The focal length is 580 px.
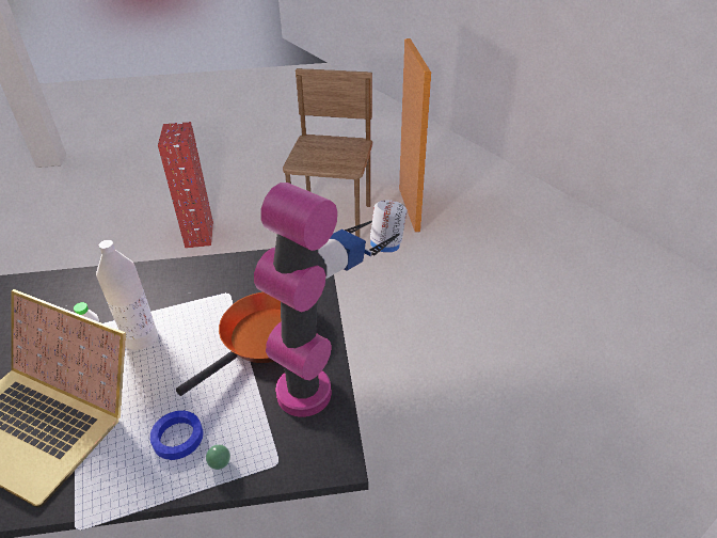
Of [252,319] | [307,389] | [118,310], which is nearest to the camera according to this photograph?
[307,389]

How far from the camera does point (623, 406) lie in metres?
2.448

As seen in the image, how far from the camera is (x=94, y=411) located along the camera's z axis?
1318 millimetres

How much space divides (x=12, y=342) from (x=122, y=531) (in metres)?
1.019

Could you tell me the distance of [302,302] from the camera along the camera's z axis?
3.672 ft

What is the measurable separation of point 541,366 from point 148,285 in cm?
176.7

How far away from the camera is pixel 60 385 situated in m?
1.355

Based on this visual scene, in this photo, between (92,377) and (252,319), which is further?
(252,319)

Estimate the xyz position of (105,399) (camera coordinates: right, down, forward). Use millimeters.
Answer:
(-578, 298, 1306)

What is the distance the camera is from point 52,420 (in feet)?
4.271

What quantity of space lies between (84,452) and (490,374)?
179.5 cm

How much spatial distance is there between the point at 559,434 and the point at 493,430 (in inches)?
10.39

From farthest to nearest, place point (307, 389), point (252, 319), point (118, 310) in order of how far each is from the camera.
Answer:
point (252, 319) → point (118, 310) → point (307, 389)

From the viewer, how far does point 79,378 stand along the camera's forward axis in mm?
1325

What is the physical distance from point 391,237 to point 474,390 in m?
1.402

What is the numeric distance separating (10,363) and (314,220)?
968 millimetres

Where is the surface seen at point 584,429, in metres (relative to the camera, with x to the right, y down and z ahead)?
(0.921, 0.655, 2.363)

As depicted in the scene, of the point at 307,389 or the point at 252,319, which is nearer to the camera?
the point at 307,389

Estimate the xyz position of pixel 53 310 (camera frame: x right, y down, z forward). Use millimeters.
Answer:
(-699, 94, 1314)

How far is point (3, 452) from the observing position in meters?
1.240

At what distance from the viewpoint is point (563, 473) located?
2.217 m

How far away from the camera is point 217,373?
1.415m
